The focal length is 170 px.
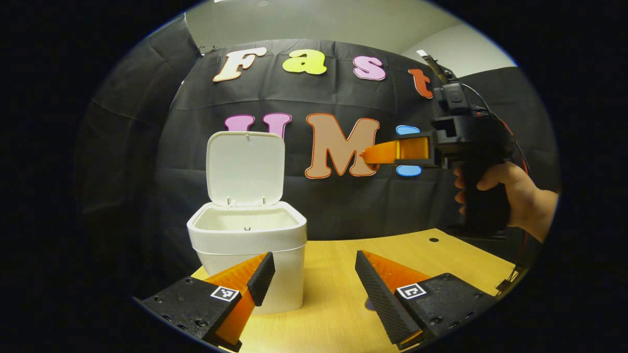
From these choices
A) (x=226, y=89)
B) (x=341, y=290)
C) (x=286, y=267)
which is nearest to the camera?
(x=286, y=267)

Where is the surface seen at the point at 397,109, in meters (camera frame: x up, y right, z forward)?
(0.366, 0.401, 0.650)

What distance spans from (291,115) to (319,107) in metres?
0.12

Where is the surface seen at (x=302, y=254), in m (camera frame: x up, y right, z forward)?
(-0.151, -0.020, 0.248)

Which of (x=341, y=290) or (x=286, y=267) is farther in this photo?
(x=341, y=290)

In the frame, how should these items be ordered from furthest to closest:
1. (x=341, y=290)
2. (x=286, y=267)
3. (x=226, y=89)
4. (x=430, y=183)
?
(x=430, y=183) > (x=226, y=89) > (x=341, y=290) > (x=286, y=267)

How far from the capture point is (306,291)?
1.111 feet

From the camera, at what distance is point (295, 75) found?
63.2 centimetres

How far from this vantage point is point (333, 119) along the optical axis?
1.994 feet

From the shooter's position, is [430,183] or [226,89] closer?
[226,89]

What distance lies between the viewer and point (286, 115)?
621mm

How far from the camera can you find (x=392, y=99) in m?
0.64

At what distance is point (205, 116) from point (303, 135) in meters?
0.51

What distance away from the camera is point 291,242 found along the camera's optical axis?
230 mm

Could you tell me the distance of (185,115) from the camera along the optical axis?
1.947 ft

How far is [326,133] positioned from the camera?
0.62 m

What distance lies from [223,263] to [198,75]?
107.0cm

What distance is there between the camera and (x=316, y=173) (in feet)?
2.15

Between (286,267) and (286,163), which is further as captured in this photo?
(286,163)

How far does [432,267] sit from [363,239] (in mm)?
374

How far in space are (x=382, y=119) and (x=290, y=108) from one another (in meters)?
0.41

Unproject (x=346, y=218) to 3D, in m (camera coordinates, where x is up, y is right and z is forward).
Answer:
(-0.217, 0.146, 0.701)

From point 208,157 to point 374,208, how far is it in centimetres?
67.9
